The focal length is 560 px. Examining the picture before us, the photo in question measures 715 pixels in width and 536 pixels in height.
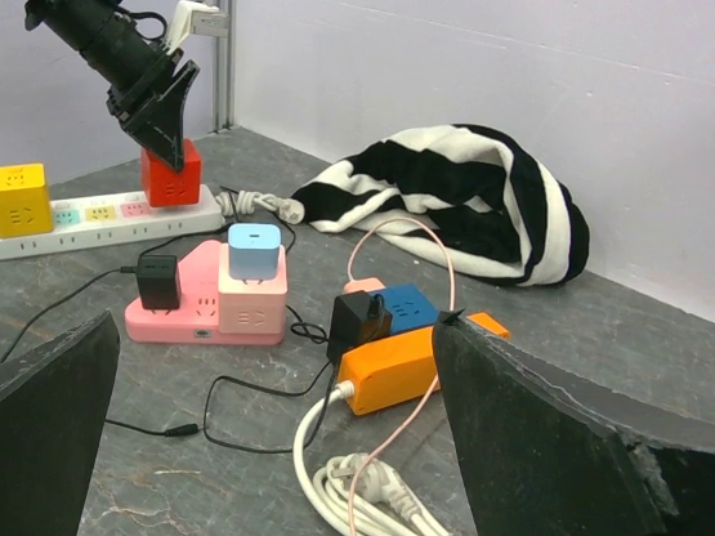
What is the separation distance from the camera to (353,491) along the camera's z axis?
36.1cm

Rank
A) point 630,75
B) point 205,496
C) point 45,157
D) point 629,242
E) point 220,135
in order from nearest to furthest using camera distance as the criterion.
point 205,496 → point 630,75 → point 629,242 → point 45,157 → point 220,135

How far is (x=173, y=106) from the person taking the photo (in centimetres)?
55.1

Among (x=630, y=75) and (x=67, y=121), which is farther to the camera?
(x=67, y=121)

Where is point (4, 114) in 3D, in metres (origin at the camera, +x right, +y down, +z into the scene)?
(-0.492, -0.215, 0.712)

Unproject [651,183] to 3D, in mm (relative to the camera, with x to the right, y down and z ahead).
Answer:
(334, -97, 689)

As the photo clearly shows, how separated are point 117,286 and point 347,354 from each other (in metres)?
0.280

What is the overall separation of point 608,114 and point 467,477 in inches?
25.86

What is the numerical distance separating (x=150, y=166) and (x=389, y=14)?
41.4cm

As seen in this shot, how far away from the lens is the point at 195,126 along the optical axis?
0.999 m

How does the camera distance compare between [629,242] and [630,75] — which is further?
[629,242]

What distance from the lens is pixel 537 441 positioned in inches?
3.72

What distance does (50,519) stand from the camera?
99 mm

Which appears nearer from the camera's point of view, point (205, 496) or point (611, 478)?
point (611, 478)

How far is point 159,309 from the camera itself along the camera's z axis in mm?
501

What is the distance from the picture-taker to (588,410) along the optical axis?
0.288 ft

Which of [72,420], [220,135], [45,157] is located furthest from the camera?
[220,135]

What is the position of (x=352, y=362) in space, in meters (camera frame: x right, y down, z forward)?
(-0.006, 0.075, 0.447)

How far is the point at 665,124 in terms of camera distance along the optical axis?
0.660m

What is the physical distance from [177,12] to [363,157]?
1.012 ft

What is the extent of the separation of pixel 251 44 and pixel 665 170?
0.653 metres

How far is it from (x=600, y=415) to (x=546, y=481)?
1.5cm

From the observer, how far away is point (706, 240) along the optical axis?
678 millimetres
